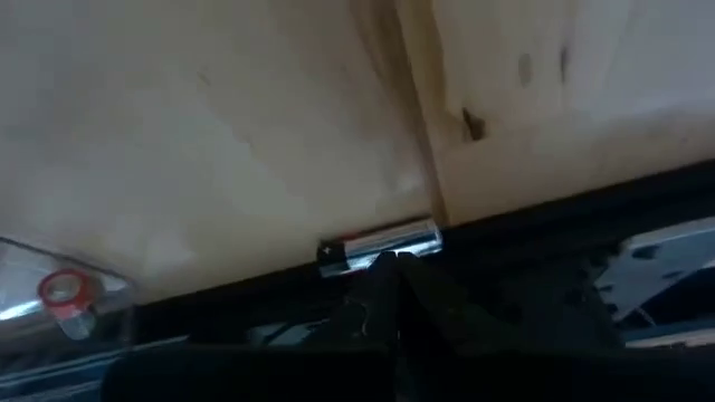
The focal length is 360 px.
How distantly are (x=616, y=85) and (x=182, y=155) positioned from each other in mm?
108

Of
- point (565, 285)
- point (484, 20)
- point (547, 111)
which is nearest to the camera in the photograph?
point (484, 20)

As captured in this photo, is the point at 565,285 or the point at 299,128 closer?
the point at 299,128

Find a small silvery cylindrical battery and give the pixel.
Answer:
(378, 246)

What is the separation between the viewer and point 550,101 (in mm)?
90

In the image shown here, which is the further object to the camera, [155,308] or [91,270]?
[155,308]

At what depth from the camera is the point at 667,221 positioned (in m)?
0.132

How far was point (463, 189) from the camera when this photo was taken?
11.9 cm

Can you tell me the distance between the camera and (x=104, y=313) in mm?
154

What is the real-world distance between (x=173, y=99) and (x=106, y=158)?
0.027 meters

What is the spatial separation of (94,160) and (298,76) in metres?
0.056

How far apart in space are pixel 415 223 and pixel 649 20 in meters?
0.084

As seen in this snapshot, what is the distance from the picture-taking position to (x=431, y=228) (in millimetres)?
131

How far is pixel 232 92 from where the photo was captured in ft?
0.252

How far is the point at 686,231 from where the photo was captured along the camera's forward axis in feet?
0.431

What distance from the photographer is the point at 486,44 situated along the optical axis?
0.074m

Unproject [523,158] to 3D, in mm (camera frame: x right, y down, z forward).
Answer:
(49, -13, 108)

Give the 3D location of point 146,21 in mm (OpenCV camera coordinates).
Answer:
(-37, -32, 63)
